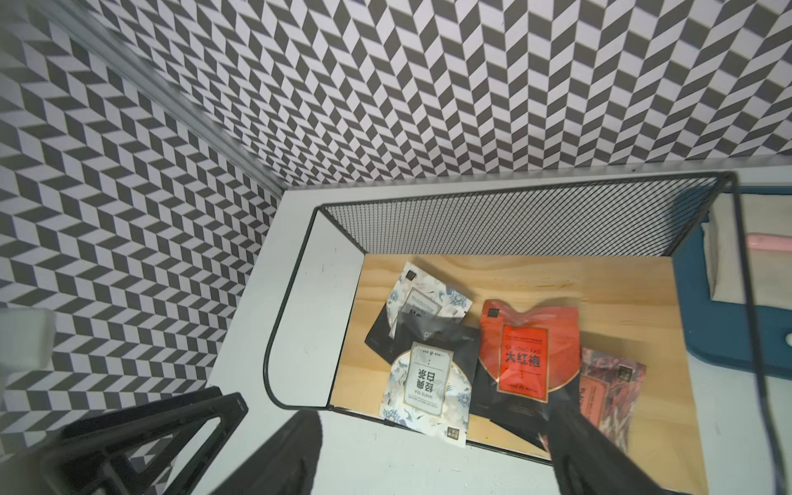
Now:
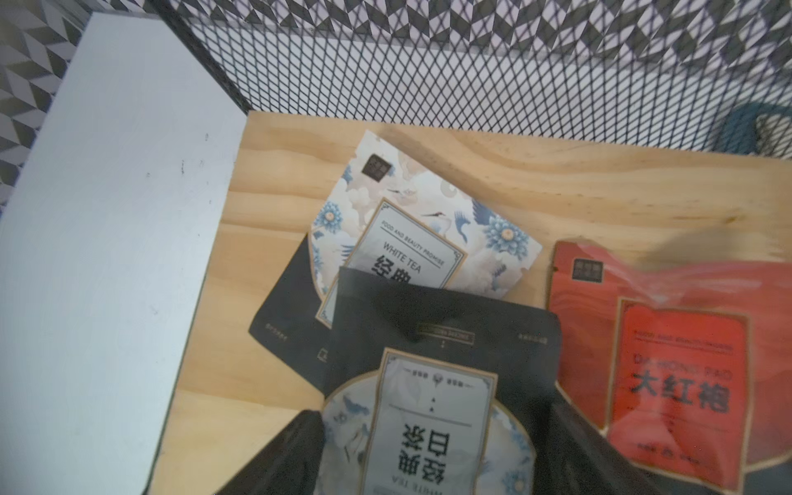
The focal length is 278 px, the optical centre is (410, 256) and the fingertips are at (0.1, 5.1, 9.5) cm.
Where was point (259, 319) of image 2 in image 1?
[368, 336]
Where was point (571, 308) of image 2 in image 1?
[486, 328]
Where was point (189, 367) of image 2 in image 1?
[343, 355]
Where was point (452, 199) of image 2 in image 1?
[438, 285]
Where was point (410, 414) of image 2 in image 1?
[421, 365]
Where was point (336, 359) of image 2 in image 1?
[395, 350]
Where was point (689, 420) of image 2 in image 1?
[526, 371]
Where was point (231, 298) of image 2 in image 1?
[358, 328]
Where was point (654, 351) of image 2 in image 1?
[512, 343]
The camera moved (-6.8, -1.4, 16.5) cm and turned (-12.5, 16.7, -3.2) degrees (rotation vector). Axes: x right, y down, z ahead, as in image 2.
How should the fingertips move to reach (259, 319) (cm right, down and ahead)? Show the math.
Match in image 1: (368, 336)
Lens distortion: small, but non-square pixels can throw off triangulation
Estimated depth ≈ 11.5 cm
Right of the camera ≈ -6.3 cm
Down from the camera ≈ 2.4 cm
Offset = (right, down, depth) - fingertips = (-6.3, 2.4, 11.5) - (0.1, 5.1, 9.5) = (-6.4, -2.7, 2.0) cm
If I closed now, would that point be between the fingertips? no
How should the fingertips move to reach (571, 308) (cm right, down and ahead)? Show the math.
Match in image 1: (486, 328)
Lens distortion: small
With the camera's turn undone = (486, 328) rotated by (12.5, -16.7, 3.2) degrees = (400, 266)
Disparity in x = 400 - 571 = -171 px
Pixels from centre = 400 - 410 = -10 px
Depth = (focal length · move right - pixels from centre · move ahead) / disparity = (278 · (-6.8) - (-10) · 16.5) / (-171) = (-1890.4 - (-165)) / (-171) = -1725.4 / (-171) = 10.1 cm
Right of the camera ≈ 5.9 cm
Down from the camera ≈ 1.7 cm
Offset = (right, down, depth) - fingertips = (5.9, 1.7, 10.1) - (0.1, 5.1, 9.5) = (5.8, -3.4, 0.6) cm
If I closed now, would that point be between the fingertips? no
